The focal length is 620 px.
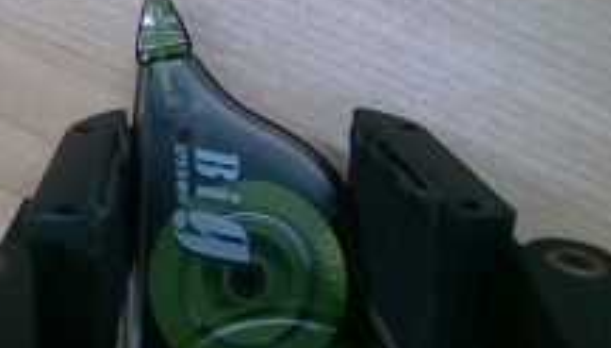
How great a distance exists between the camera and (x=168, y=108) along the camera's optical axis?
86 mm

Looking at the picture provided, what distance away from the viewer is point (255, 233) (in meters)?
0.084

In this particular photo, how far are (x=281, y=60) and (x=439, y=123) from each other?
0.104 feet

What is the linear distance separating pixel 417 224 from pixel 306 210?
0.052 feet

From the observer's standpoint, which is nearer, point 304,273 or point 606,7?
point 304,273

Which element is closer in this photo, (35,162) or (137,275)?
(137,275)

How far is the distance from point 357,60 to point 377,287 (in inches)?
1.94

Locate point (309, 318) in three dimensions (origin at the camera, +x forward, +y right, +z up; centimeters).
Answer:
(8.4, 0.0, -1.9)

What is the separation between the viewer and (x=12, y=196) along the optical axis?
0.106 m

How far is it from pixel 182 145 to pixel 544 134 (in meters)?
0.072

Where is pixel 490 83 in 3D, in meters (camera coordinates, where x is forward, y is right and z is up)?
(0.124, 0.034, 0.017)

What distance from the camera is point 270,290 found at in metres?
0.083

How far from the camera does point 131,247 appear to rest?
0.283 ft

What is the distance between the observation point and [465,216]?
7.1cm

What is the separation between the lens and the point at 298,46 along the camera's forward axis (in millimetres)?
118

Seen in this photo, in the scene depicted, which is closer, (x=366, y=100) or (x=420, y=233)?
(x=420, y=233)

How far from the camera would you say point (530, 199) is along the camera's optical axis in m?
0.122
